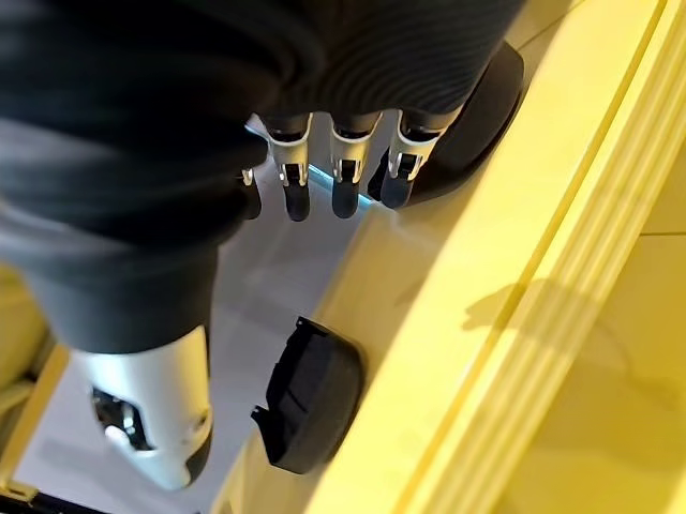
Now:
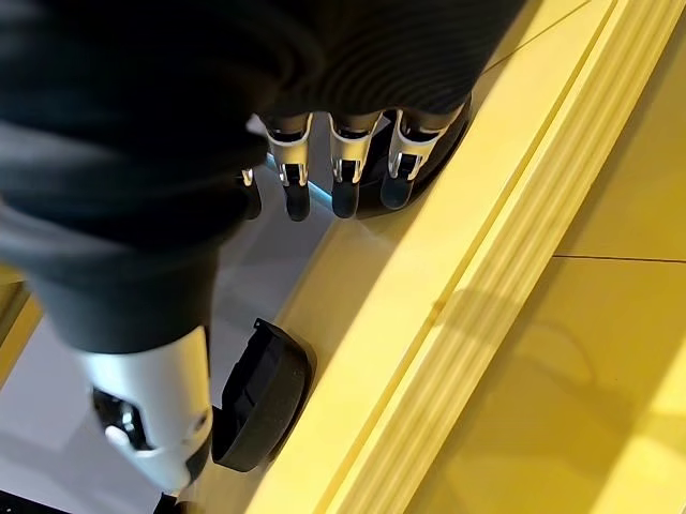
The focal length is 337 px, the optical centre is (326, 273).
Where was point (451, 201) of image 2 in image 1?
[512, 182]
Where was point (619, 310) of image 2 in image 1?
out of view
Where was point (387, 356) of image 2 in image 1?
[456, 351]
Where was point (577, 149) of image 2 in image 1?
[662, 113]
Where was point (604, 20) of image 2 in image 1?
out of view
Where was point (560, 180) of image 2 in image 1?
[646, 148]
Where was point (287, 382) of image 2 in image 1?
[341, 382]
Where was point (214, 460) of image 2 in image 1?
[271, 462]
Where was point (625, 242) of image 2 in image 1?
out of view
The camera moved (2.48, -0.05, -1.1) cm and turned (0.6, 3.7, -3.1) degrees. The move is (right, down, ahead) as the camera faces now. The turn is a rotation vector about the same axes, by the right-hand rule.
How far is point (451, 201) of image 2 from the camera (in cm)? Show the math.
In image 1: (512, 182)
Lens distortion: small
Without the rotation = (512, 182) rotated by (-0.6, -3.7, 3.1) degrees = (488, 198)
Parallax in x = 488 - 451 = 37 px
Pixels from centre = 488 - 326 = 162 px
Depth = (focal length * move right - pixels from centre * move ahead) / parallax = (337 * 2.48 - 162 * (-1.1)) / 37 = (835.76 - (-178.2)) / 37 = 1013.96 / 37 = 27.4 cm
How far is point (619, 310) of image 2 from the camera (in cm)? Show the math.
In image 1: out of view, so can't triangulate
Estimated depth ≈ 20.1 cm
